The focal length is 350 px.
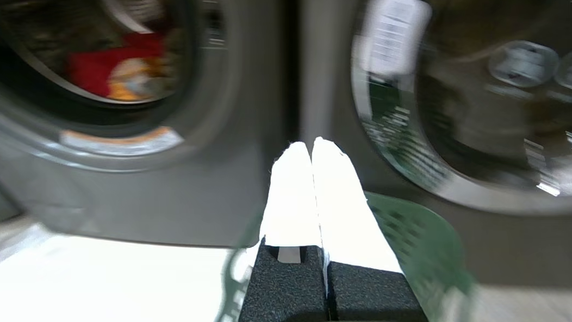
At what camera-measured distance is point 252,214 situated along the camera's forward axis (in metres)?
0.72

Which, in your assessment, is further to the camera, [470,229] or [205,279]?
[205,279]

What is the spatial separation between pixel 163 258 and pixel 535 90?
30.67 inches

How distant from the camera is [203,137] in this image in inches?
22.97

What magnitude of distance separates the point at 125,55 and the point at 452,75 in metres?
0.70

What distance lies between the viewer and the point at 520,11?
1.168 ft

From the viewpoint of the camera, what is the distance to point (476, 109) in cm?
44.3

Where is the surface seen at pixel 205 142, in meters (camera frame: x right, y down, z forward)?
(-0.133, -0.030, 0.580)

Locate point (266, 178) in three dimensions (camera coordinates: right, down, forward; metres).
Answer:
(-0.035, 0.032, 0.632)

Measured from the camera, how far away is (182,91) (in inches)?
21.88

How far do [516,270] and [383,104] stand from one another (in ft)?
1.55

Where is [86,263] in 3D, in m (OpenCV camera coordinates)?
(-0.475, 0.244, 0.824)

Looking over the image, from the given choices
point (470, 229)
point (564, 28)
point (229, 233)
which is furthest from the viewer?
point (229, 233)

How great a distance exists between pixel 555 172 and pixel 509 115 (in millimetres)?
123

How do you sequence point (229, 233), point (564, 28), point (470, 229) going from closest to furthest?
point (564, 28) < point (470, 229) < point (229, 233)

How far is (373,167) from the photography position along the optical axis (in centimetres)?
54.5

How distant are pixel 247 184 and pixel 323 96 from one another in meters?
0.24

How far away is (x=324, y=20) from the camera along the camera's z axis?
413 millimetres

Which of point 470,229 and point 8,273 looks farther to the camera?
point 8,273

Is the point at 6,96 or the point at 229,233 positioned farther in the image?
the point at 229,233

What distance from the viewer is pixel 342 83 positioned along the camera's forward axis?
45.8 centimetres

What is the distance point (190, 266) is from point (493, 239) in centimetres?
62.7

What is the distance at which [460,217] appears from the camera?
58.0 centimetres
